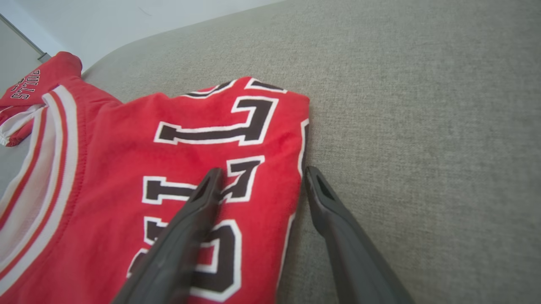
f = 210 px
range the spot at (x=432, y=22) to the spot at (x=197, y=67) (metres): 0.195
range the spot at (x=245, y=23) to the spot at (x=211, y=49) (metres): 0.058
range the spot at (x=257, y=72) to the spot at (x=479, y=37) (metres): 0.142
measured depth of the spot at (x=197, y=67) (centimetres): 20.3
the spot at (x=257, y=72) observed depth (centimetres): 16.4
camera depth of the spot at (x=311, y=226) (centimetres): 9.4
